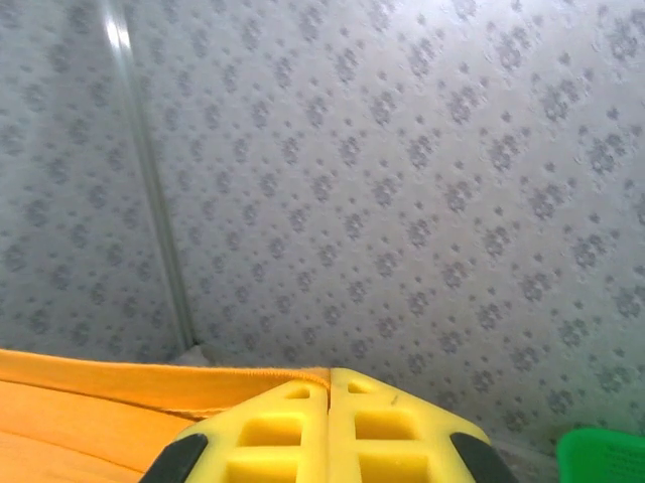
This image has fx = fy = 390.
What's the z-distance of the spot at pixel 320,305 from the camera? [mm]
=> It's about 790 millimeters away.
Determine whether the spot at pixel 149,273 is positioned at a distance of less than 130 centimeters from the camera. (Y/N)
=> Y
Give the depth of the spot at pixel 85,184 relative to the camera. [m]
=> Maybe 0.771 meters.
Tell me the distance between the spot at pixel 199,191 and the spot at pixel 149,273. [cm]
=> 24.4 centimeters
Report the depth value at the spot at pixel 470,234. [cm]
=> Depth: 59.3 centimeters.
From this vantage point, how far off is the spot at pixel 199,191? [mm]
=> 847 millimeters, roughly.
